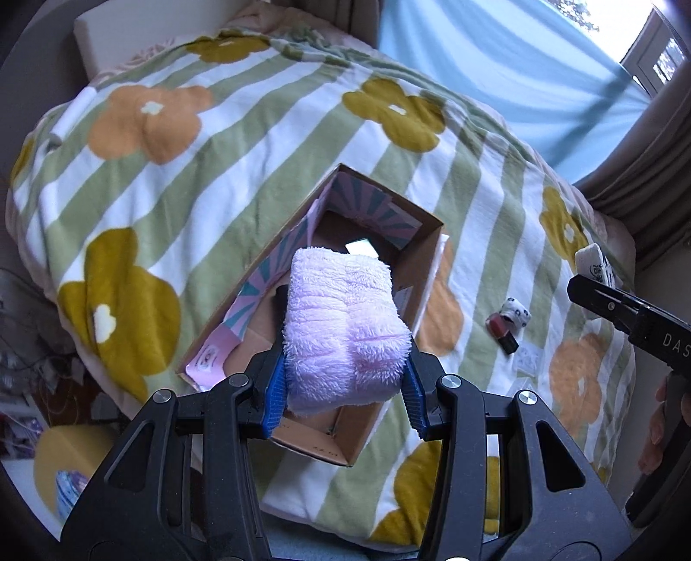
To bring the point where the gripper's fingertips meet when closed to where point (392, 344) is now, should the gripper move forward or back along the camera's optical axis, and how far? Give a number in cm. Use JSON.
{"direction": "back", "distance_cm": 3.4}

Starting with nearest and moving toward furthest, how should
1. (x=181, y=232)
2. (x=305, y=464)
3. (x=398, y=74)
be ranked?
1. (x=305, y=464)
2. (x=181, y=232)
3. (x=398, y=74)

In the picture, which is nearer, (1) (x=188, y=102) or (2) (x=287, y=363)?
(2) (x=287, y=363)

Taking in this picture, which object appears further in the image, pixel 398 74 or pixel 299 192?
pixel 398 74

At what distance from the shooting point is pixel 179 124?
0.372m

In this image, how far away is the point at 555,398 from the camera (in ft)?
1.272

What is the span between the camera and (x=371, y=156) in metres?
0.492

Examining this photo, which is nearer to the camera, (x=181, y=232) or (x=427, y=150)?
(x=181, y=232)

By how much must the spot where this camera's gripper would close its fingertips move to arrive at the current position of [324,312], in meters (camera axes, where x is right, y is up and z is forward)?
(-0.008, 0.014, -0.025)

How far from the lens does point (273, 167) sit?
434 millimetres

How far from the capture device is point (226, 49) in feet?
1.750

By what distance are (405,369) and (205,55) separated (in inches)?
33.80

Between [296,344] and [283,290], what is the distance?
0.251m

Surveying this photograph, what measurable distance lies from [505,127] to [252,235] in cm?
78.1

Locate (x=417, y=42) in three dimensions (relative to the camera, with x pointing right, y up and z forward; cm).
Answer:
(28.9, 88.7, 77.7)

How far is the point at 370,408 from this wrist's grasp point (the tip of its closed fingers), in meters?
0.156

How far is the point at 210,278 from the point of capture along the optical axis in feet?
1.091

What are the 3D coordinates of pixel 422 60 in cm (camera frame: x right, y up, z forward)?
(31.2, 82.9, 83.4)

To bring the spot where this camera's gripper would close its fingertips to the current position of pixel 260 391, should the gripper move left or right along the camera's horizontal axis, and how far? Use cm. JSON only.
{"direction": "left", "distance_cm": 2.6}

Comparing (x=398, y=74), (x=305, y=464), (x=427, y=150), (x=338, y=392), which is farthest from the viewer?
(x=398, y=74)

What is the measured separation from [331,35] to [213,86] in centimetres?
52.2

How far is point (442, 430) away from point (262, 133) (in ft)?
1.740

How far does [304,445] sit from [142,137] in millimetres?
536

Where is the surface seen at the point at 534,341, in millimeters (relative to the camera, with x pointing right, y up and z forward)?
(394, -168, 437)

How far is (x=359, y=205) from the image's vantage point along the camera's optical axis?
1.309 feet

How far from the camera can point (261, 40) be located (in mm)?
602

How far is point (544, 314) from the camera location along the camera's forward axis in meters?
0.462
